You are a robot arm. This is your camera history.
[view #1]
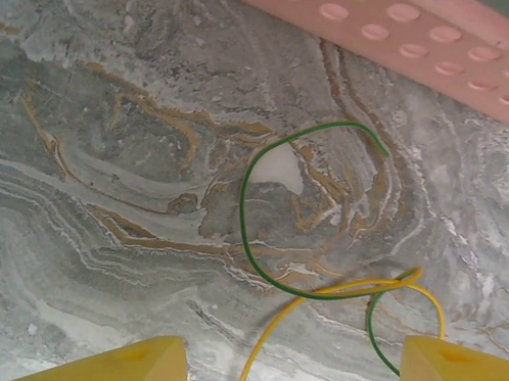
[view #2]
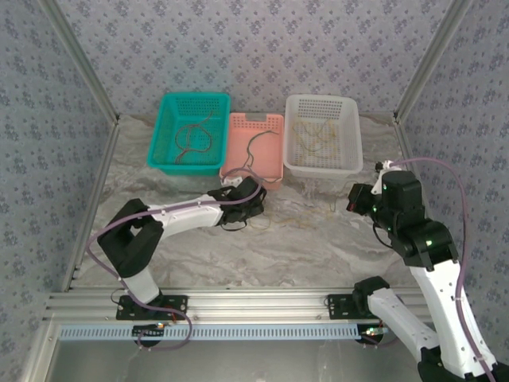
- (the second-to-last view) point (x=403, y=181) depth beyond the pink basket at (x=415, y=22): 0.043 m
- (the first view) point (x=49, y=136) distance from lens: 0.123 m
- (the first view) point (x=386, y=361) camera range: 0.147 m
